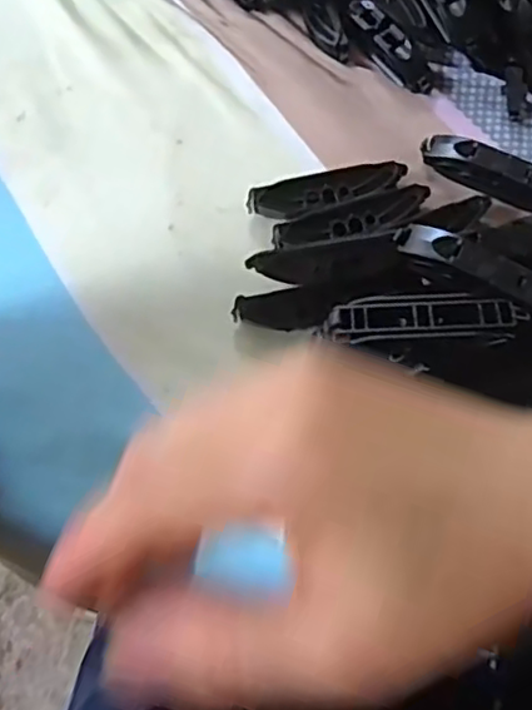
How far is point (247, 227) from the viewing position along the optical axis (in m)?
0.372

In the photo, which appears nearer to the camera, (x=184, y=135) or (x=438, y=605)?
(x=438, y=605)

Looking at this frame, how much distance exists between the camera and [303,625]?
17.8cm

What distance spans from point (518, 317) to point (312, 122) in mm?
161

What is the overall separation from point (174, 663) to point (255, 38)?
0.329 meters

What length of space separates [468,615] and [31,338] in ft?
0.811

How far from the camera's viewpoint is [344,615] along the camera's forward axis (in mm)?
176

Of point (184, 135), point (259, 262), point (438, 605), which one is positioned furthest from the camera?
point (184, 135)

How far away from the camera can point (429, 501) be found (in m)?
0.173

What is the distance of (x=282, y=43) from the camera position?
40.2 cm

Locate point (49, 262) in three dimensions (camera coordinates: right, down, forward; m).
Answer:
(-0.106, -0.047, 0.376)

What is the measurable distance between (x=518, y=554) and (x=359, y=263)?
0.611 ft

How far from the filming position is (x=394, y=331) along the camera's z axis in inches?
12.11

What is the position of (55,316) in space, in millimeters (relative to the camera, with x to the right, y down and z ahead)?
(-98, -21, 365)

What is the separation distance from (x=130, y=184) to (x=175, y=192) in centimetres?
2.5

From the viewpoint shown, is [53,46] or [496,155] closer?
[496,155]

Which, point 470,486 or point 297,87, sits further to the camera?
point 297,87

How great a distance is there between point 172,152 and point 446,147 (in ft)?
0.475

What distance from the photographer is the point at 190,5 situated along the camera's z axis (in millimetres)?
414

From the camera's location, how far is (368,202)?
360 mm

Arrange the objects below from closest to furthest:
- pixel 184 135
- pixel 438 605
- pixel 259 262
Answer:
1. pixel 438 605
2. pixel 259 262
3. pixel 184 135

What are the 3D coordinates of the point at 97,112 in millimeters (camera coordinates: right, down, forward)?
(-94, -134, 400)

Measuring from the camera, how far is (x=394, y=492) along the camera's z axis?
0.172 metres
